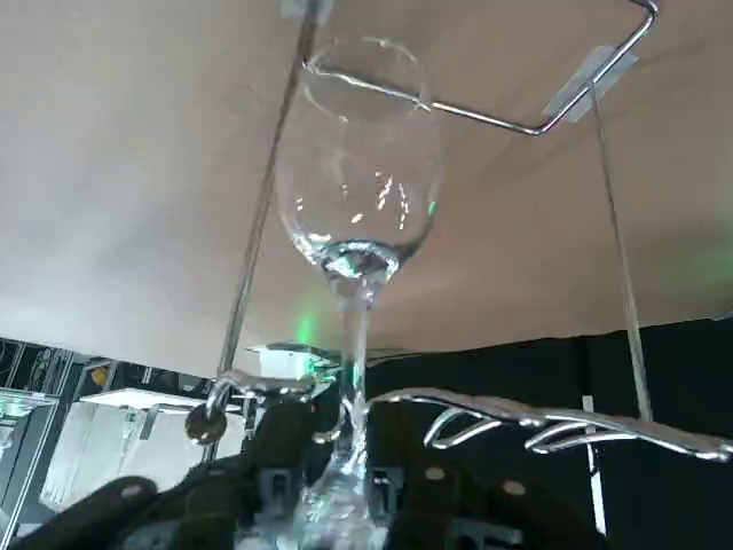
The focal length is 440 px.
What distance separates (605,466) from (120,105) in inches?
51.03

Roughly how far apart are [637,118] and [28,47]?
454mm

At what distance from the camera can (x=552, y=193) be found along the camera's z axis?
0.429 metres

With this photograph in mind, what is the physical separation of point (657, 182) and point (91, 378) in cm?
481.7

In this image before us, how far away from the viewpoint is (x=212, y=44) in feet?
0.997

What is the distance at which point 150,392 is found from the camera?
93.02 inches

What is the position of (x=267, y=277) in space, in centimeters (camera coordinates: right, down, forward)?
(-15.8, -0.3, 68.2)

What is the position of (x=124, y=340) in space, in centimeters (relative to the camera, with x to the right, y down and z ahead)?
(-64.8, 16.1, 116.0)

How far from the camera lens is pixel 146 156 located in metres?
0.425

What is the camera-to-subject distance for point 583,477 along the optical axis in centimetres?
119.6

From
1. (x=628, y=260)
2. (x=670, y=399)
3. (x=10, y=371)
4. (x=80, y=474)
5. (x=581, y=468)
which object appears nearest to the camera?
(x=628, y=260)

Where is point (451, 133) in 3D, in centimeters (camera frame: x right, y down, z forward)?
(6.8, -12.1, 36.6)

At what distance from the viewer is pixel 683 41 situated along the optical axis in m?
0.275

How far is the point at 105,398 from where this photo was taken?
2598mm

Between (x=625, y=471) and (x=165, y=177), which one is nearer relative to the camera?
(x=165, y=177)

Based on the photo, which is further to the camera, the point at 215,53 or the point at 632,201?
the point at 632,201

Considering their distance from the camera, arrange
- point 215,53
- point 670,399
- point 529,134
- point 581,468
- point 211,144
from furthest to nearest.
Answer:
point 581,468 → point 670,399 → point 211,144 → point 529,134 → point 215,53

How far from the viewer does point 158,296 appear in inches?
31.44

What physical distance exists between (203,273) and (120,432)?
370.5cm

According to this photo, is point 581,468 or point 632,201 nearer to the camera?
point 632,201

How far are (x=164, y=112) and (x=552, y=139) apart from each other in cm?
32.4

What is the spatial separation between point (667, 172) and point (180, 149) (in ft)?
1.446

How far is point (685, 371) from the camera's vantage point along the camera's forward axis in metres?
0.952
